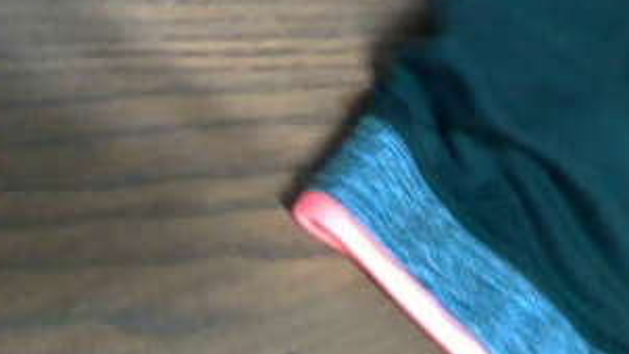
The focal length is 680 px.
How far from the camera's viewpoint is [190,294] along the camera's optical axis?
20.2 centimetres

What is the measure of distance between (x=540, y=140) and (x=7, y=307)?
0.194 metres

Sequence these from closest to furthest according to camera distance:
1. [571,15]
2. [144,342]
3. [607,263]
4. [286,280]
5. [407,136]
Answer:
1. [144,342]
2. [286,280]
3. [407,136]
4. [607,263]
5. [571,15]

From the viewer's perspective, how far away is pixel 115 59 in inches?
8.39

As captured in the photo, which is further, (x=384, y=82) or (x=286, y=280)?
(x=384, y=82)

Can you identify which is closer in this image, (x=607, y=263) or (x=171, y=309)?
(x=171, y=309)

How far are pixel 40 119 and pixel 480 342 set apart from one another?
159 millimetres

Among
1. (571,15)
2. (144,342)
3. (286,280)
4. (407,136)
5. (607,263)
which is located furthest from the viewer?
(571,15)

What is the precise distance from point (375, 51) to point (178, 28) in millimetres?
81

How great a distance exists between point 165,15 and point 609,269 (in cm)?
20.1

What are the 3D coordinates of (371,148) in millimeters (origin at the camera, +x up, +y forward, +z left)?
(10, 235, -20)

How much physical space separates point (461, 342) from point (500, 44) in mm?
122

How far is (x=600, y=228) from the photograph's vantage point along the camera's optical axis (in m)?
0.271

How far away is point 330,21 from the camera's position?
10.30 inches

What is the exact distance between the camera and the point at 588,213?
0.269 m

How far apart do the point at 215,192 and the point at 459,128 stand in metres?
0.099

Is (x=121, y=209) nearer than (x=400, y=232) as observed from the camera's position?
Yes

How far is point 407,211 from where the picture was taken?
233 millimetres

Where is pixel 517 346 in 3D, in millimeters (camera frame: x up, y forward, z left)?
(-61, 242, -74)

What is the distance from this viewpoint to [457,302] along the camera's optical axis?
23.4cm

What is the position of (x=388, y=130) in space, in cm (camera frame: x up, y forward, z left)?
(1.7, 24.0, -2.7)

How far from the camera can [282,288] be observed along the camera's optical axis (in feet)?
0.713

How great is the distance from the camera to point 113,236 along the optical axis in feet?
0.644
